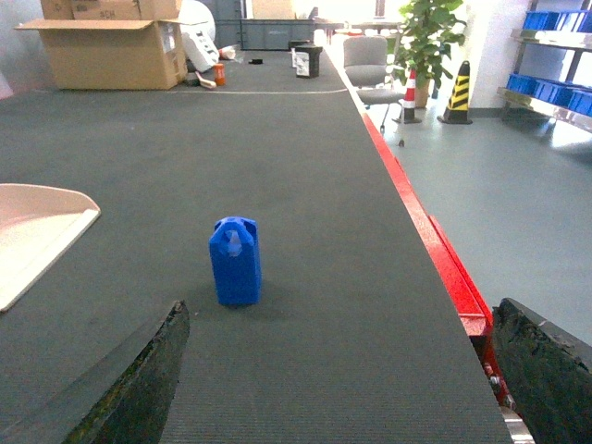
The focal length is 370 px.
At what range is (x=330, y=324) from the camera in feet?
1.262

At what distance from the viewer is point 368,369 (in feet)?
1.106

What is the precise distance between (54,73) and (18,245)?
1.263 meters

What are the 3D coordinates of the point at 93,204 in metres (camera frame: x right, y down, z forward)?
(-0.333, -0.037, 0.588)

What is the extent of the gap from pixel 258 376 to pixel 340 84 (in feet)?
4.840

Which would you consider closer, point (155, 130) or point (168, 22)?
point (155, 130)

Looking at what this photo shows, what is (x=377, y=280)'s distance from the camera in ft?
1.462

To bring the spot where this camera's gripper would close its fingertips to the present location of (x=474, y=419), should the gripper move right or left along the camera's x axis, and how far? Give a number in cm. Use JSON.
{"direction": "right", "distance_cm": 12.9}

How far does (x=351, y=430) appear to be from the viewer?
0.952 ft

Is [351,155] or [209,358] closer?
[209,358]

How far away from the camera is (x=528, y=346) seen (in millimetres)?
82

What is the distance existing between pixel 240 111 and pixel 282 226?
2.418 ft

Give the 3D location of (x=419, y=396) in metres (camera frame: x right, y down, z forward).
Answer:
(0.099, 0.144, 0.314)

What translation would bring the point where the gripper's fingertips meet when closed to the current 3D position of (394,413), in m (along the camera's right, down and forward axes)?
(0.066, 0.129, 0.201)

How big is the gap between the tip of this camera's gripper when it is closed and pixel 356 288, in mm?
340

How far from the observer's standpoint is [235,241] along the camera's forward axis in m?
0.373

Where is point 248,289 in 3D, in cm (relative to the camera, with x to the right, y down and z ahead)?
(-5.9, 6.7, 39.9)

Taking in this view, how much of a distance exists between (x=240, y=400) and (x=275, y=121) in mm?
887

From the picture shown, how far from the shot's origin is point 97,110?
1184 mm

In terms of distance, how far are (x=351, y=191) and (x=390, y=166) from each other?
0.554 feet

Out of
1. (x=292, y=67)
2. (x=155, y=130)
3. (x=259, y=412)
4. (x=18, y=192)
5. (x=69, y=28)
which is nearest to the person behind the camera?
(x=259, y=412)

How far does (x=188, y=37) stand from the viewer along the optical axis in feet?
5.726

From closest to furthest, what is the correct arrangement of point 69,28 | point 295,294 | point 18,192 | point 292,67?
point 295,294 < point 18,192 < point 69,28 < point 292,67

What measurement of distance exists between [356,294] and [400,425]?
0.155 m

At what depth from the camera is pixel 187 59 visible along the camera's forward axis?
1860 millimetres

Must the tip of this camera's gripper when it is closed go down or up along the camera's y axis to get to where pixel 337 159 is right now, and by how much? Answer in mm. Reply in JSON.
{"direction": "up", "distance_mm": 174}

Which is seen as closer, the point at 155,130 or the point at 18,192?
the point at 18,192
